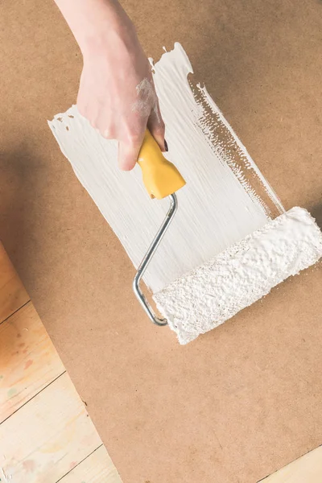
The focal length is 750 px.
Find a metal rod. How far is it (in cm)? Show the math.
Pixel: (149, 259)
Opposite edges: (146, 312), (170, 195)
Span in pixels = √((170 − 146)² + (312 − 195)²) = 119 px
Actual span ≈ 12.9 cm
Depth = focal length × actual span / span in pixels = 750 × 12.9 / 119 = 81.3 cm
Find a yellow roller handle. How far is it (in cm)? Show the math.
Pixel: (158, 170)
Opposite edges: (146, 130), (168, 195)
Span in pixels = √((168 − 146)² + (195 − 130)²) = 69 px
Actual span ≈ 6.6 cm
Depth = focal length × actual span / span in pixels = 750 × 6.6 / 69 = 71.7 cm
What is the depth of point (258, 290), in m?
0.799
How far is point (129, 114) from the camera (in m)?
0.715
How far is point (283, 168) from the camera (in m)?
0.855
